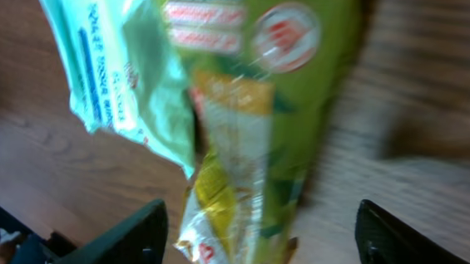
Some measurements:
Input: Which way is the packet seen at (126, 78) from the fingertips, left or right, and how far (cm)?
Output: 5.6 cm to the left
Input: From where this photo was taken, how far away is the packet seen at (126, 78) (cm)?
Output: 11.3 cm
